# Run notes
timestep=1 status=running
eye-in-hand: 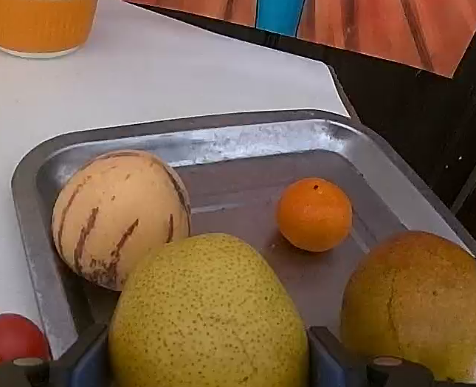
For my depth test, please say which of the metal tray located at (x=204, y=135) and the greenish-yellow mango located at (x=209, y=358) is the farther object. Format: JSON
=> {"answer": "metal tray"}
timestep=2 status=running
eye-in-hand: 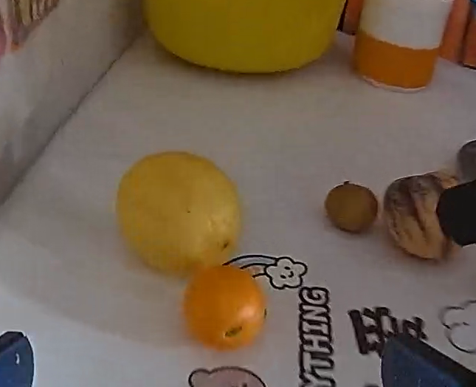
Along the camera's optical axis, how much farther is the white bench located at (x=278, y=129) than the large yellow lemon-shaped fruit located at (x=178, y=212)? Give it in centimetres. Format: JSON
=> {"answer_cm": 16}
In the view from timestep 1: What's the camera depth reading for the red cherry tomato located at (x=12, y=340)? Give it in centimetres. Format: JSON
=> {"answer_cm": 15}
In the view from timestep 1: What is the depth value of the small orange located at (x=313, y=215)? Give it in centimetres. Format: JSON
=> {"answer_cm": 23}
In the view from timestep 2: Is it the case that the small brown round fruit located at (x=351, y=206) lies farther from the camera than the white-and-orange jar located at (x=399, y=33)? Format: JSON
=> {"answer": false}
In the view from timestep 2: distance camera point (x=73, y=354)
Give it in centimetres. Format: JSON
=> {"answer_cm": 20}
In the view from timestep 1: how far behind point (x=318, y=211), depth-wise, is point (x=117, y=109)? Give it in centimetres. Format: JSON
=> {"answer_cm": 8}
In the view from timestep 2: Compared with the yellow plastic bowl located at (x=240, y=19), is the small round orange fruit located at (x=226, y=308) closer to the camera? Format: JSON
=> {"answer": true}
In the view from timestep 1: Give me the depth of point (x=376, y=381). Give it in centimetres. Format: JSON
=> {"answer_cm": 10}
